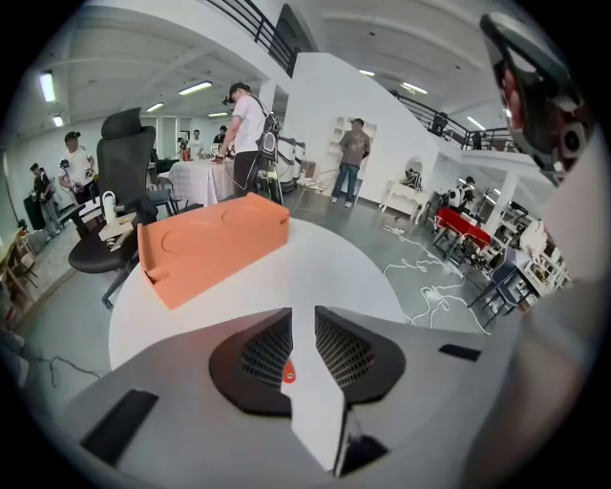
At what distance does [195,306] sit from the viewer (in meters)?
0.17

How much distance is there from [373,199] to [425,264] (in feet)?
7.33

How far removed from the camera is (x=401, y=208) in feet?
10.83

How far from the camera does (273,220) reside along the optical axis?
0.25 meters

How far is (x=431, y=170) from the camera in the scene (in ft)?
9.04

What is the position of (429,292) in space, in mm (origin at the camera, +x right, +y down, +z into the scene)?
(1357, 560, 1236)

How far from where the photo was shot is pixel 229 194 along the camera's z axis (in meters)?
1.30

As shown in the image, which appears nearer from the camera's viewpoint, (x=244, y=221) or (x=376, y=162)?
(x=244, y=221)

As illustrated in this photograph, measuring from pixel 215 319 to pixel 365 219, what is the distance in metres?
2.65

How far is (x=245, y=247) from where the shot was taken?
22.9 centimetres

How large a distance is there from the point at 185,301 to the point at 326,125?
150.11 inches

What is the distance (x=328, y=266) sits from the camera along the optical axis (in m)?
0.28

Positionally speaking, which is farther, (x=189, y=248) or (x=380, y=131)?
(x=380, y=131)

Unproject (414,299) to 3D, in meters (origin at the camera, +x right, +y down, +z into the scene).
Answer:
(1.074, 0.566, 1.151)

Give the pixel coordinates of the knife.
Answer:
(287, 373)

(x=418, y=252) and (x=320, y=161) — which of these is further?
(x=320, y=161)

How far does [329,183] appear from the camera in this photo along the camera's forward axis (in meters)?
3.13

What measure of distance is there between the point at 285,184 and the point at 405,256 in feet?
7.42
